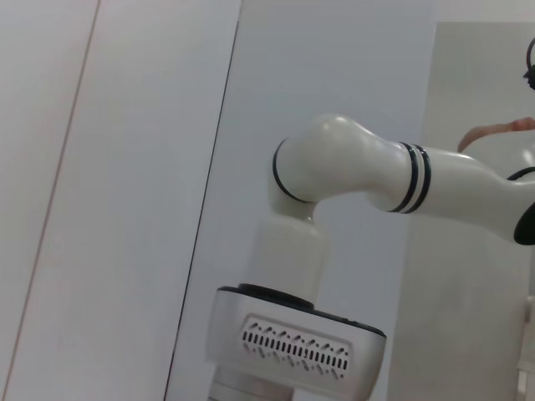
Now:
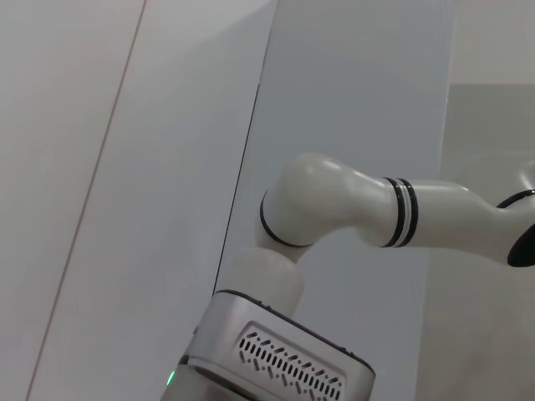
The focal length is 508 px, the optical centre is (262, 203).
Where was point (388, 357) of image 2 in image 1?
[369, 301]
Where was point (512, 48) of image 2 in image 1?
out of view
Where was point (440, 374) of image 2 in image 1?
[413, 311]
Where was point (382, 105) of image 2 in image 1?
[367, 46]
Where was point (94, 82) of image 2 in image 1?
[65, 21]
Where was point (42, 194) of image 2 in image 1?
[15, 146]
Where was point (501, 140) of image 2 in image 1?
[479, 81]
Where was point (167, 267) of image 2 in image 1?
[149, 218]
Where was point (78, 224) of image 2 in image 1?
[56, 176]
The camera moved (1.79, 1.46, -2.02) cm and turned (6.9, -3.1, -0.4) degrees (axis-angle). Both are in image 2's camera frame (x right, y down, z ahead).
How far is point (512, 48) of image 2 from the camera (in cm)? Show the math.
Same point in image 1: out of view, so can't triangulate
Depth ≈ 201.0 cm
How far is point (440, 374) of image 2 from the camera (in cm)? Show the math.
Same point in image 1: (413, 311)
Lens distortion: small
Without the rotation = (413, 311) rotated by (-6.9, 3.1, 0.4) degrees = (448, 381)
Disparity in x = 448 - 440 = 8 px, too small to triangulate
Depth ≈ 165.9 cm
